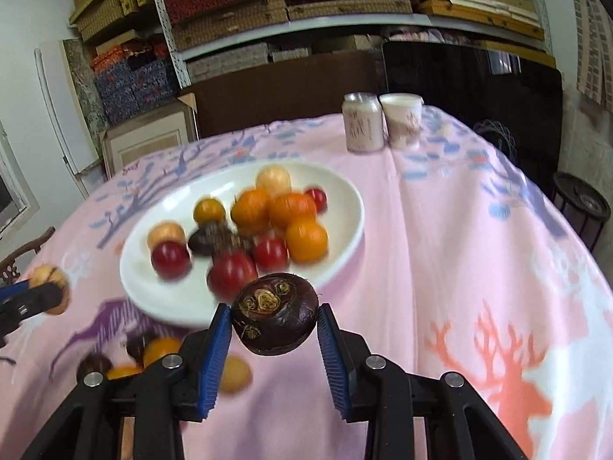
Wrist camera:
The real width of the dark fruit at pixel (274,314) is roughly 39mm.
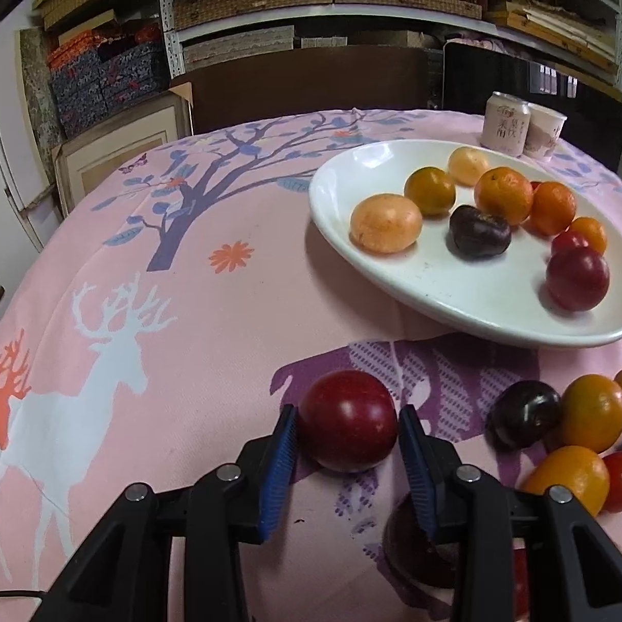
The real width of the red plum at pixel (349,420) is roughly 34mm.
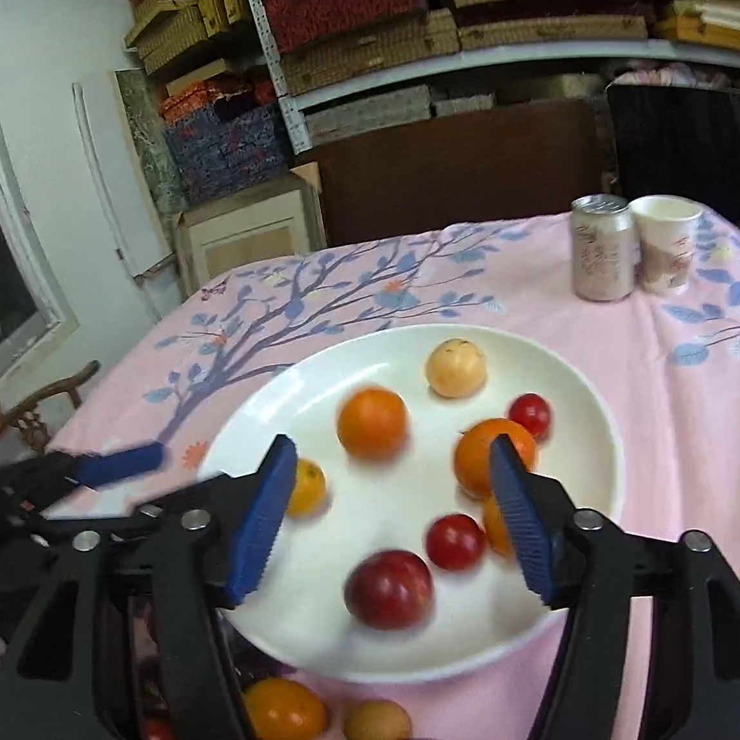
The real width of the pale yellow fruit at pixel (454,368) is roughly 44mm.
